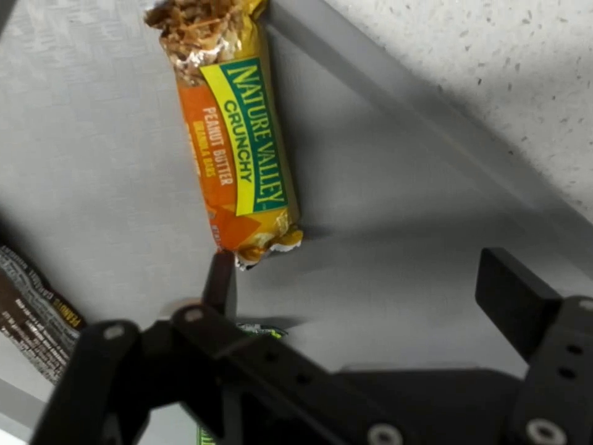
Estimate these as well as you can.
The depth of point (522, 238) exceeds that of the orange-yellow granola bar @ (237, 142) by 4.7 cm.
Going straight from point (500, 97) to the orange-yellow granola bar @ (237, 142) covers 12.4 cm.
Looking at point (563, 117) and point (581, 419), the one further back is point (563, 117).
